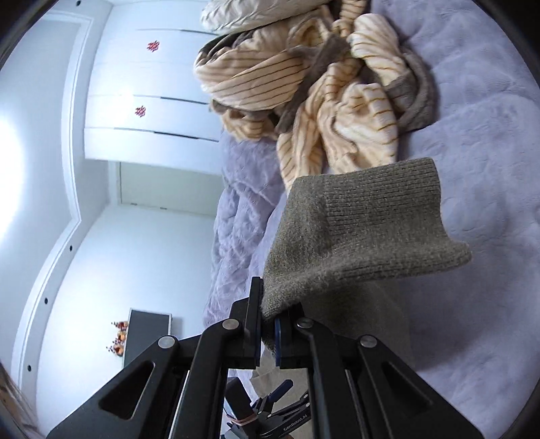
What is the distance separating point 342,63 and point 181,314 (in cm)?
211.1

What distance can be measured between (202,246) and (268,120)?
232.1 cm

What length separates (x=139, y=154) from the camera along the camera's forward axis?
2023mm

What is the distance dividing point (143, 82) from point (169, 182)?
4.970 ft

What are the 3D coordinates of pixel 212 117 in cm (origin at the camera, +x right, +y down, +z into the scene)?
(-56.7, -122.3, 196.9)

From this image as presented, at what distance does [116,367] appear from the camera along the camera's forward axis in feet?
3.592

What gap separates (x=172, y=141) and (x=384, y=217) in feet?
8.019

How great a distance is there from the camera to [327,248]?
0.097m

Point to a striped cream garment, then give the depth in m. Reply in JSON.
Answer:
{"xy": [338, 111], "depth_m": 0.306}

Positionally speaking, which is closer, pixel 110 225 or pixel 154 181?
pixel 110 225

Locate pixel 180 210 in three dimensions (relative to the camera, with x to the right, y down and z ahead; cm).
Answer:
(-131.6, -30.9, 305.5)

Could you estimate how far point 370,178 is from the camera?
8.6 centimetres

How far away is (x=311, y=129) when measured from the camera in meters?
0.394

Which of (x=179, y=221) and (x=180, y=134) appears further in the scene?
(x=179, y=221)

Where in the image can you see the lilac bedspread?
(489, 169)

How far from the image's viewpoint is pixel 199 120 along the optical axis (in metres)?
1.966

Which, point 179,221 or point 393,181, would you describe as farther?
point 179,221

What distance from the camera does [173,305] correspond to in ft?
6.008

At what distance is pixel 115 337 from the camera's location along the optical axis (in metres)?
1.296

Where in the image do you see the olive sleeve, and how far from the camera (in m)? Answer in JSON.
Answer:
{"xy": [365, 236], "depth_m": 0.086}
